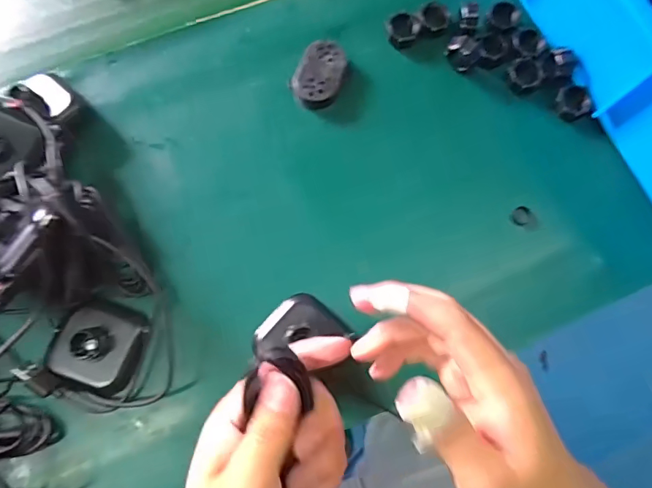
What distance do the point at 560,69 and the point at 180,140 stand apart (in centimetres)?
30.4

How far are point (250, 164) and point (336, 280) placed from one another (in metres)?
0.113

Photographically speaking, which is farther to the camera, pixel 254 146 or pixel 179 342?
pixel 254 146

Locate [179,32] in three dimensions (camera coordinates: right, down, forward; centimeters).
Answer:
(-12.1, -17.5, 38.5)

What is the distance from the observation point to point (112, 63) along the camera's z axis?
0.372 m

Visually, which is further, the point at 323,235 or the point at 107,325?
the point at 323,235

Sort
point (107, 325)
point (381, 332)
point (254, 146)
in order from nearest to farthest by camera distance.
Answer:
point (381, 332) < point (107, 325) < point (254, 146)

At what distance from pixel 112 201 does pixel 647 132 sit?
0.392 m

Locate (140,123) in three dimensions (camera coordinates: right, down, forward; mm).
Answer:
(-144, -94, 361)

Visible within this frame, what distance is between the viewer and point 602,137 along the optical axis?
375mm

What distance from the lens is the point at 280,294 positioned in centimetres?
35.8

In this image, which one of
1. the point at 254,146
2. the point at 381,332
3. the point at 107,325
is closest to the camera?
the point at 381,332

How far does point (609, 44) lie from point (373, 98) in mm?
169

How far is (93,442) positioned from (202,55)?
300mm

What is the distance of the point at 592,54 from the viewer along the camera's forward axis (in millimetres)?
351

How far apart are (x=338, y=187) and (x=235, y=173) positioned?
8.2cm

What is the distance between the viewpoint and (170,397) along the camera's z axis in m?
0.320

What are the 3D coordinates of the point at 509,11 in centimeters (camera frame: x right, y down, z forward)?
(15.1, -19.3, 38.5)

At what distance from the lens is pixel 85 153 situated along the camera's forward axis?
1.138 feet

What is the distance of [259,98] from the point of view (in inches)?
14.46

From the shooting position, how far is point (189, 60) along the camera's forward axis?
0.376 m

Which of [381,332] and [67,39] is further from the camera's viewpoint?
[67,39]

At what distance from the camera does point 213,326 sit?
1.109ft
